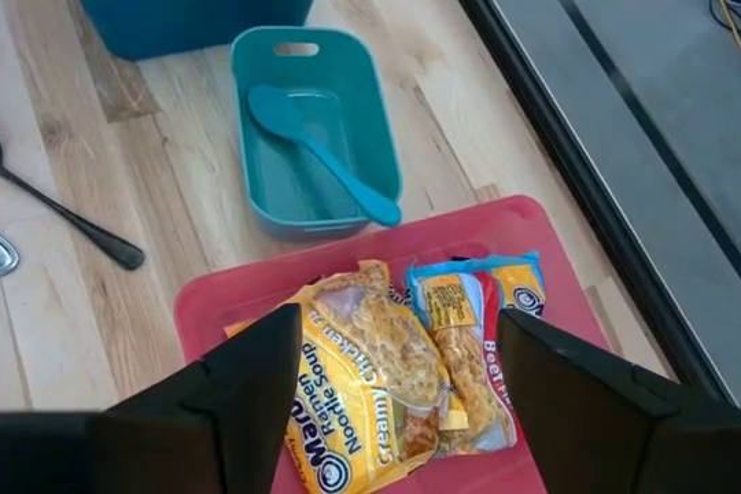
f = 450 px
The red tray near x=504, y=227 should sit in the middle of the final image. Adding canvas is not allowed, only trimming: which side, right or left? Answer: left
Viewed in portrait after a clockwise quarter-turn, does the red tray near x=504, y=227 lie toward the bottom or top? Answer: bottom
